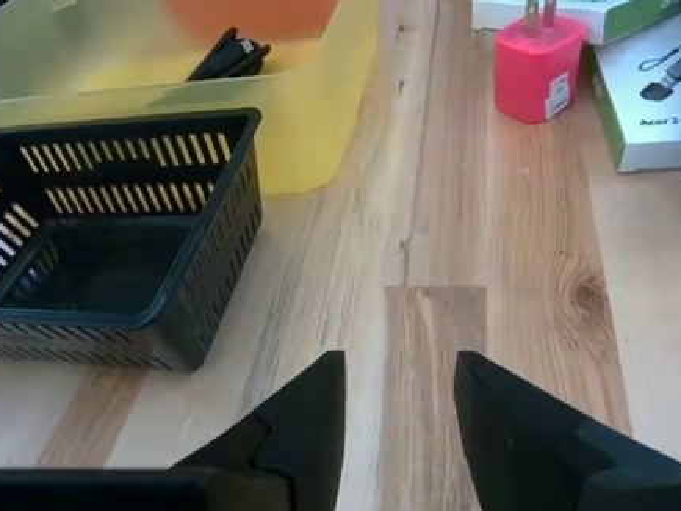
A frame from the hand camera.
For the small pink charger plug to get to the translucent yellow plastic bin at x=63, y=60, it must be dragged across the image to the left.
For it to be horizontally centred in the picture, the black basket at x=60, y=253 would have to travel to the right.
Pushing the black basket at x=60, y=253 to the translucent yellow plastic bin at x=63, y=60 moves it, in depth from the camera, farther
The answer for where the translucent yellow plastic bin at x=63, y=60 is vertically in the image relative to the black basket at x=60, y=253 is up.
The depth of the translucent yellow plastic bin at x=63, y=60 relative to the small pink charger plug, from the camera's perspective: farther.
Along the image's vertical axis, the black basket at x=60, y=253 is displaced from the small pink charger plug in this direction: down.
